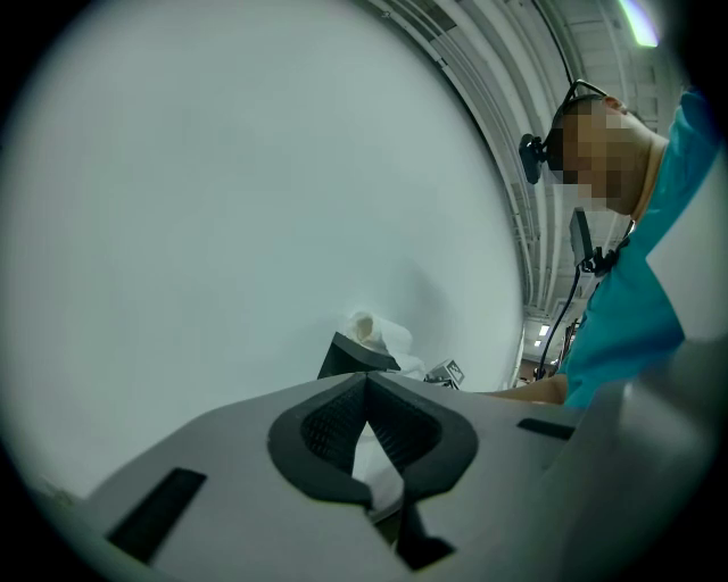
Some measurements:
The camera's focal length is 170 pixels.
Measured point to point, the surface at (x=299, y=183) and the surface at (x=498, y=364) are 1932 millimetres apart.
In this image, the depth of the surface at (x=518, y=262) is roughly 1620 millimetres.
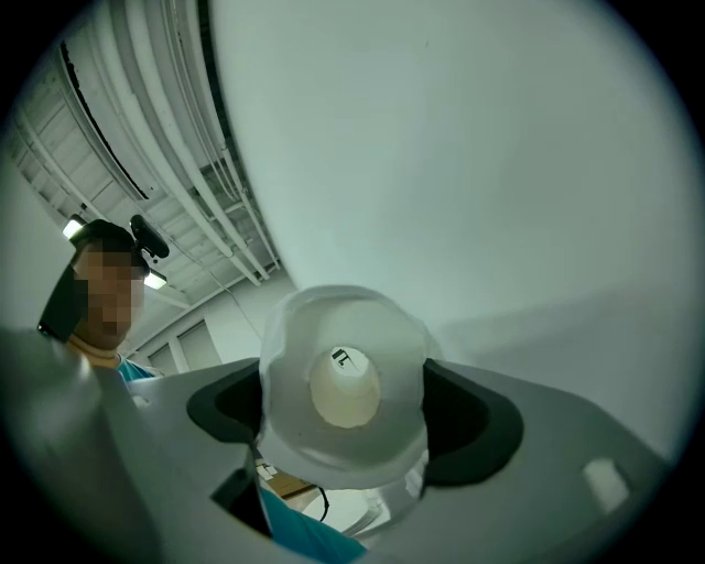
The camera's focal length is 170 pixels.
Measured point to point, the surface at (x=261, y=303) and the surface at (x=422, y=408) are 2648 millimetres apart.
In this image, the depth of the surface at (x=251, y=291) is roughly 2360 millimetres.
